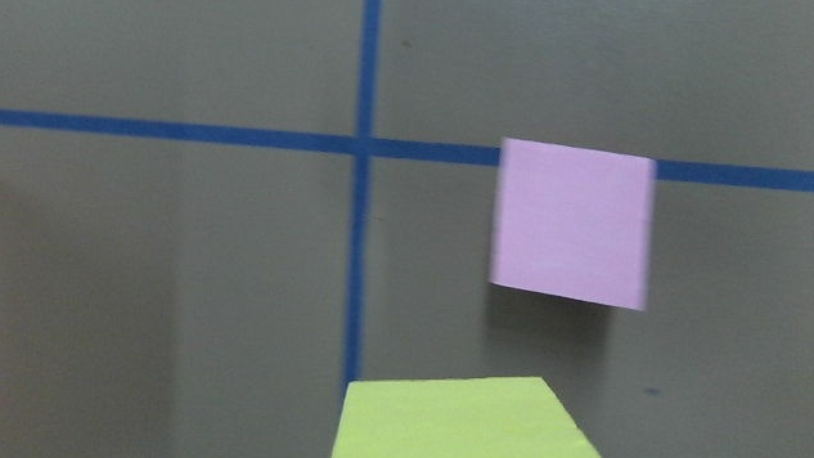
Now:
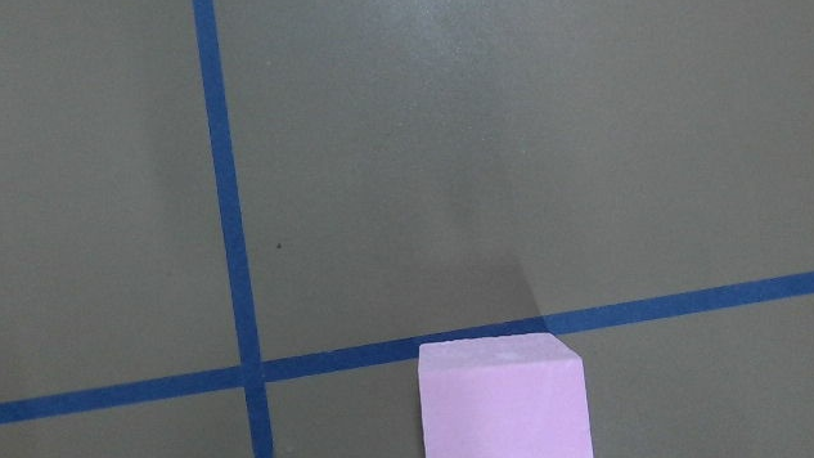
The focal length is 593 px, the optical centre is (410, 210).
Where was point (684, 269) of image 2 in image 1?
[770, 143]
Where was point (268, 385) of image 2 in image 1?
[373, 158]
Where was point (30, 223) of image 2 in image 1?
out of view
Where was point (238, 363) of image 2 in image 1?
[352, 134]
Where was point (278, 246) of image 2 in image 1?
[408, 44]
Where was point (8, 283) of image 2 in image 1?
[189, 29]
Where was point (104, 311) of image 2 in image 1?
[257, 68]
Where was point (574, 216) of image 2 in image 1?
[677, 73]
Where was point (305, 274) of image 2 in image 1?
[425, 73]
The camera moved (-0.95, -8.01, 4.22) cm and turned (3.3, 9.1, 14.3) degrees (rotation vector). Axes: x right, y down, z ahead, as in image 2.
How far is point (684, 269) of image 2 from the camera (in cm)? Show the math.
In image 1: (770, 143)
Lens distortion: small
With the camera's turn undone = (770, 143) rotated by (-3.3, -9.1, -14.3) degrees = (629, 112)
Shift in y = 112 - 269 = -157 px
Pixels from centre = 112 - 210 = -98 px
Depth = (focal length * move down - pixels from centre * move ahead) / shift = (593 * (-8.01) - (-98) * 4.22) / (-157) = (-4749.93 - (-413.56)) / (-157) = -4336.37 / (-157) = 27.6 cm
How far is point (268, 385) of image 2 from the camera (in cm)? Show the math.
In image 1: (373, 158)
Lens distortion: small
With the camera's turn undone = (373, 158) rotated by (-3.3, -9.1, -14.3) degrees = (270, 214)
Shift in y = 214 - 385 = -171 px
Pixels from centre = 214 - 210 = 4 px
Depth = (focal length * move down - pixels from centre * move ahead) / shift = (593 * (-8.01) - 4 * 4.22) / (-171) = (-4749.93 - 16.88) / (-171) = -4766.81 / (-171) = 27.9 cm
